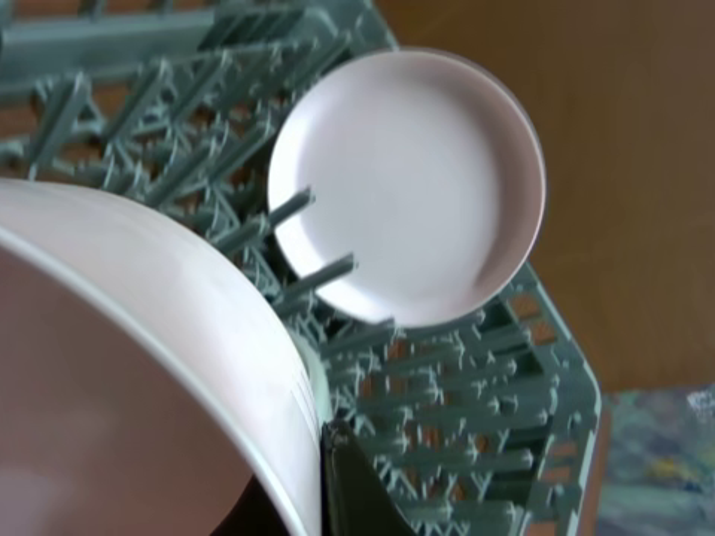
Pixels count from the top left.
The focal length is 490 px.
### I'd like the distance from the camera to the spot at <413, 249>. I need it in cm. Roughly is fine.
36 cm or so.

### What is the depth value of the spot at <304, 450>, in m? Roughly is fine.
0.08 m from the camera.

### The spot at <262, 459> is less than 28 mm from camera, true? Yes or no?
No

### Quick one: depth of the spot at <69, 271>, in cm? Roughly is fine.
Approximately 6 cm.

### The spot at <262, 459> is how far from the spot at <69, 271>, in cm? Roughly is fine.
The distance is about 3 cm.

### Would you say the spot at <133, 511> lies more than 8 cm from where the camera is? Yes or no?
Yes

